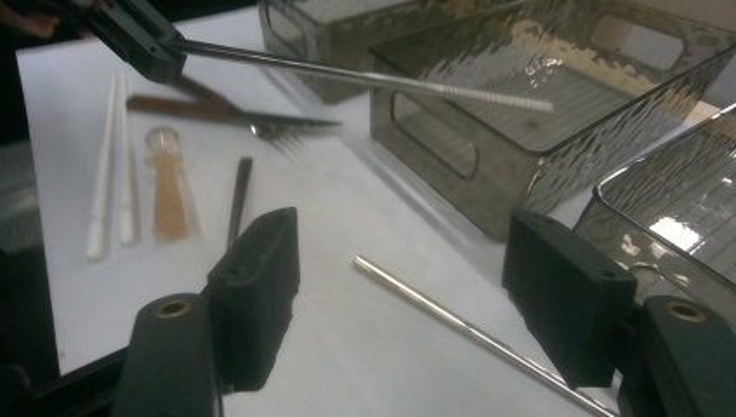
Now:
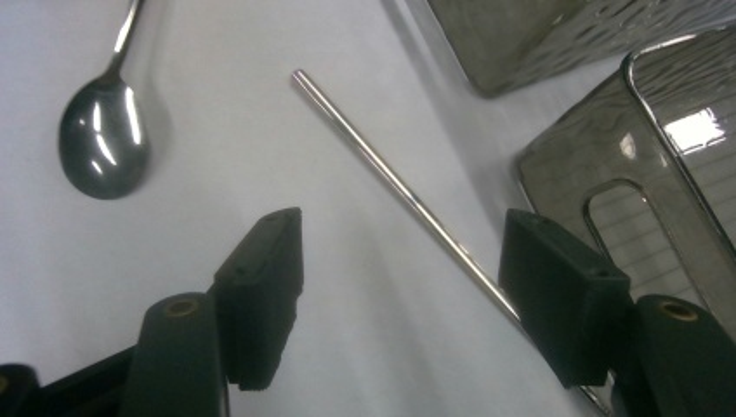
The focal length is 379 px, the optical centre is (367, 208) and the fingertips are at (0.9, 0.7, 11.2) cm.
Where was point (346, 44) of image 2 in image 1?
[384, 230]
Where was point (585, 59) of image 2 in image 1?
[561, 199]
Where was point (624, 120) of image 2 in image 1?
[615, 228]
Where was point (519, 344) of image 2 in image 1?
out of view
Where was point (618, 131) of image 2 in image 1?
[616, 236]
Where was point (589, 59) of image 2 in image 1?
[563, 199]
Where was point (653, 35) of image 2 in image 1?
[599, 173]
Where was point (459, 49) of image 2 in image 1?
[468, 214]
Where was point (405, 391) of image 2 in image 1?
out of view
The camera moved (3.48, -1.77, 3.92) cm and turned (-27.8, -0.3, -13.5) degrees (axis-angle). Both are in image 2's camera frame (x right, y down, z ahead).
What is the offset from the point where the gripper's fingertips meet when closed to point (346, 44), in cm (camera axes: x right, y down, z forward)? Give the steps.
In image 1: (384, 230)
Lens distortion: small
Corrected for the turn = (384, 230) rotated by (27.8, 0.3, 13.5) degrees = (405, 42)
Parallax in x = 405 − 346 = 59 px
Pixels from centre = 405 − 367 = 38 px
Depth = (focal length × move right − pixels from centre × move ahead) / parallax = (379 × 3.48 − 38 × 3.92) / 59 = (1318.92 − 148.96) / 59 = 1169.96 / 59 = 19.8 cm
Right of the camera = (x − centre x) × depth / focal length = (346 − 367) × 19.8 / 379 = -1.1 cm
Down from the camera = (y − centre y) × depth / focal length = (44 − 208) × 19.8 / 379 = -8.6 cm
Offset = (right, down, depth) − fingertips = (-1.1, -8.6, 19.8) − (0.9, 0.7, 11.2) = (-2.0, -9.3, 8.6) cm
Would the fingertips close on that exact spot? no
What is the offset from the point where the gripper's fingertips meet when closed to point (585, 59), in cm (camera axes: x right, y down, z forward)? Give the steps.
In image 1: (561, 199)
Lens distortion: small
Corrected for the turn = (561, 199) rotated by (27.8, 0.3, 13.5) degrees = (605, 54)
Parallax in x = 605 − 585 = 20 px
Pixels from centre = 605 − 367 = 238 px
Depth = (focal length × move right − pixels from centre × move ahead) / parallax = (379 × 3.48 − 238 × 3.92) / 20 = (1318.92 − 932.96) / 20 = 385.96 / 20 = 19.3 cm
Right of the camera ≈ 11.2 cm
Down from the camera ≈ -7.7 cm
Offset = (right, down, depth) − fingertips = (11.2, -7.7, 19.3) − (0.9, 0.7, 11.2) = (10.3, -8.4, 8.1) cm
Would the fingertips close on that exact spot? no
